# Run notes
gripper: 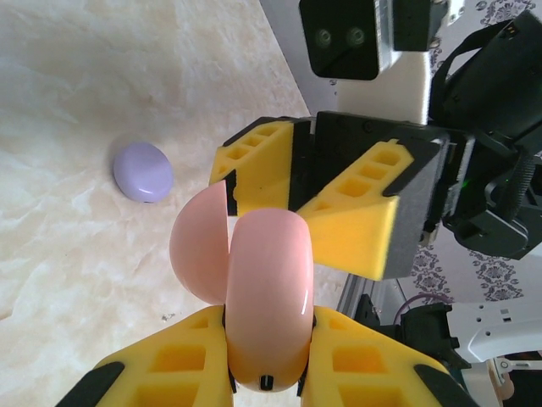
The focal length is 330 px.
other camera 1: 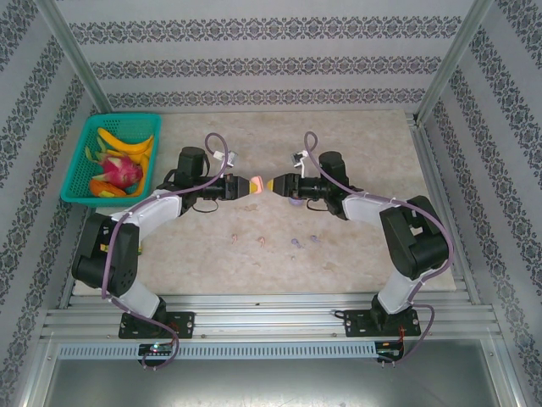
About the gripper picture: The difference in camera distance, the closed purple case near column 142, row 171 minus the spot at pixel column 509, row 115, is 65 mm.
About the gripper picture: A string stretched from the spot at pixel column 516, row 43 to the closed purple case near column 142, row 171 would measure 249 mm.
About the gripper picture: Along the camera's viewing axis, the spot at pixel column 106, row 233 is 238 mm out.
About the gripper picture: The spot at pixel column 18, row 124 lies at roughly 209 mm from the camera.
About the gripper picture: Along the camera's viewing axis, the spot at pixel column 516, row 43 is 177 mm out.
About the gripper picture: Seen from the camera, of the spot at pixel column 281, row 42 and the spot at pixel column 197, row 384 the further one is the spot at pixel column 281, row 42.
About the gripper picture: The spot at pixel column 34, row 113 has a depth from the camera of 219 mm.
